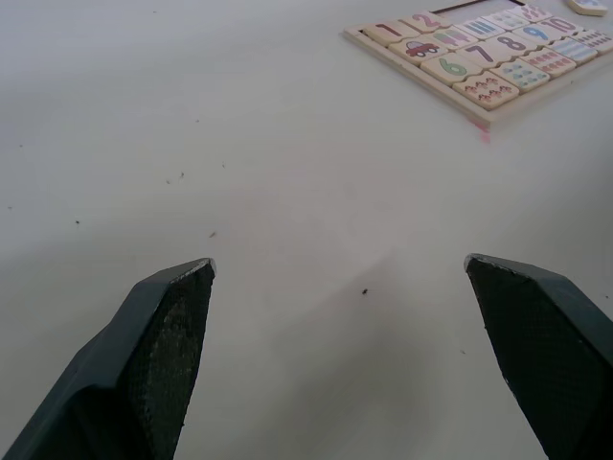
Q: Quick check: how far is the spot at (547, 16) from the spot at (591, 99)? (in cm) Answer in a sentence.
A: The spot at (547, 16) and the spot at (591, 99) are 11.1 centimetres apart.
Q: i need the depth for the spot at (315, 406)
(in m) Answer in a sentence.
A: From where the picture was taken, the spot at (315, 406) is about 0.104 metres away.
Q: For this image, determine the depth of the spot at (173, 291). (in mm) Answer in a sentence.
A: The spot at (173, 291) appears at a camera distance of 75 millimetres.
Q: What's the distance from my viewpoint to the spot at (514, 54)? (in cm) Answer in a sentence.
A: From the lens, the spot at (514, 54) is about 25.1 centimetres away.
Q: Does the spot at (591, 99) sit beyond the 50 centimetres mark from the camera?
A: No.
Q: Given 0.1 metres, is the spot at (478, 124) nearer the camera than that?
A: No.
